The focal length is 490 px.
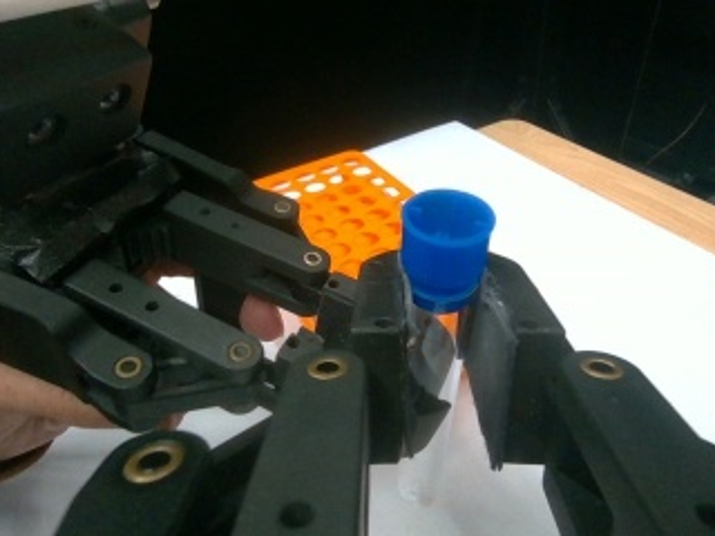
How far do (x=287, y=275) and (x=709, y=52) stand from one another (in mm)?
1476

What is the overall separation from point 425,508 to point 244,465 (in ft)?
0.674

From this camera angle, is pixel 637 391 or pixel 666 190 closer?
pixel 637 391

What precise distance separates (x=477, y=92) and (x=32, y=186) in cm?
150.5

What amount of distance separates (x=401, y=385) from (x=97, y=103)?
10.5cm

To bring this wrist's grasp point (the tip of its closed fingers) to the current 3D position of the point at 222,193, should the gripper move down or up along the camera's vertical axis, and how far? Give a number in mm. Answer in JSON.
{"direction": "up", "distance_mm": 29}

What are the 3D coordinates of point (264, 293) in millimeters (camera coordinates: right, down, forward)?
(-27, 8, 144)

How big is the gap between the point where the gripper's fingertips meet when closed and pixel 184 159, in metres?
0.087

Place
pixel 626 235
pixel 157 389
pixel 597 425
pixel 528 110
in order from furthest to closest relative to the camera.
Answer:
pixel 528 110
pixel 626 235
pixel 157 389
pixel 597 425

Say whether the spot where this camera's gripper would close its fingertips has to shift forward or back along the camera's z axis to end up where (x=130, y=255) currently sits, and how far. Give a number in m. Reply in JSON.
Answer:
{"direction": "forward", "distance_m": 0.026}

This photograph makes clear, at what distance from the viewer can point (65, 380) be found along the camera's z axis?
11.3cm

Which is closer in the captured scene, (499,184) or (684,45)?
(499,184)

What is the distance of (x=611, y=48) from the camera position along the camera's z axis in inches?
51.38

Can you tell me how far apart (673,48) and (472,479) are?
4.602ft

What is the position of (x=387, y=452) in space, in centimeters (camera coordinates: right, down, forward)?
(0.5, 3.2, 8.4)

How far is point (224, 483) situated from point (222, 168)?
11.0cm

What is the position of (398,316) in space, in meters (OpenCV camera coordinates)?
(0.007, 0.008, 0.076)

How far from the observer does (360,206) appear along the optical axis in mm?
375

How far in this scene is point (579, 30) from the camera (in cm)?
133.8

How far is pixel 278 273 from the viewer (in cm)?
14.2

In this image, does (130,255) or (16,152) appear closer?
(16,152)

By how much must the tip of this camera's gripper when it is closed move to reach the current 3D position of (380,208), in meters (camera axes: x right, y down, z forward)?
(0.002, -0.051, 0.258)

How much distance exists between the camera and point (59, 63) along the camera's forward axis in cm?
11.6

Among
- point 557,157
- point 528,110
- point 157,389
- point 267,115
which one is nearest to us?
point 157,389

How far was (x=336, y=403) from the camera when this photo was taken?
0.061 meters

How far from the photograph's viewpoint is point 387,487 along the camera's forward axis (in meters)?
0.251

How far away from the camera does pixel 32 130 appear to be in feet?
0.372
